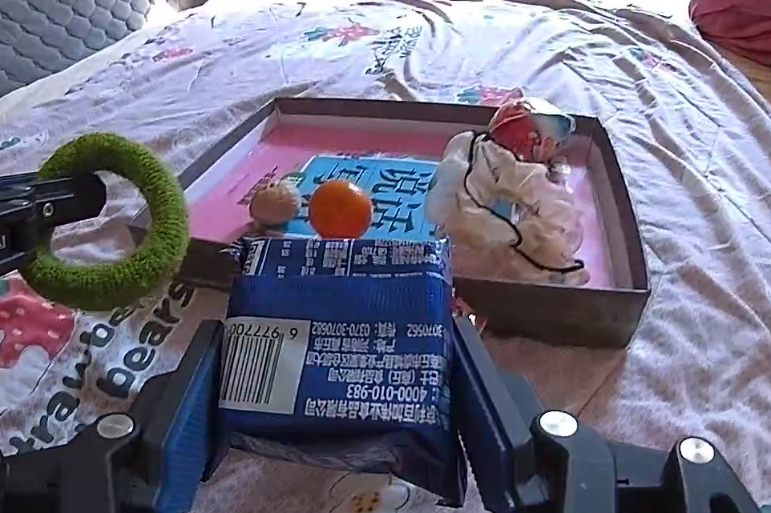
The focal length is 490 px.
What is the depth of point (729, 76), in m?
0.465
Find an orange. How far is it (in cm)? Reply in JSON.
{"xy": [341, 211], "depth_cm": 28.6}
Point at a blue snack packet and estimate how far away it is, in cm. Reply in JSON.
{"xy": [336, 330], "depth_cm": 9.9}
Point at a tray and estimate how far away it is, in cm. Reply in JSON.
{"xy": [287, 132], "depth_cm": 45.6}
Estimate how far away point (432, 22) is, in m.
0.707
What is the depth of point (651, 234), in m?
0.280
